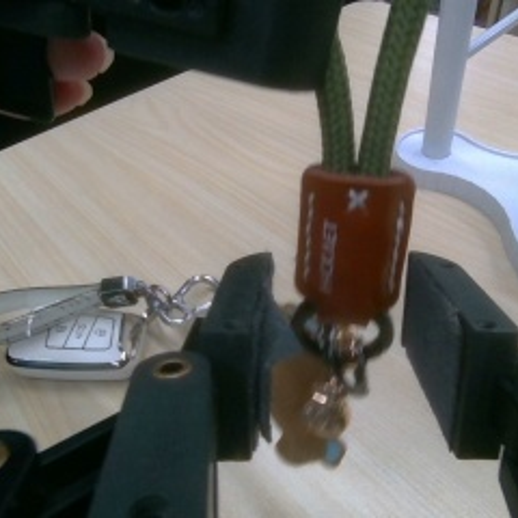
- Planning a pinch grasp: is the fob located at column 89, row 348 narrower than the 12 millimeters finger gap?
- No
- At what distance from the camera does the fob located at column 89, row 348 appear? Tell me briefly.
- From the lens, the fob located at column 89, row 348 is about 228 millimeters away.
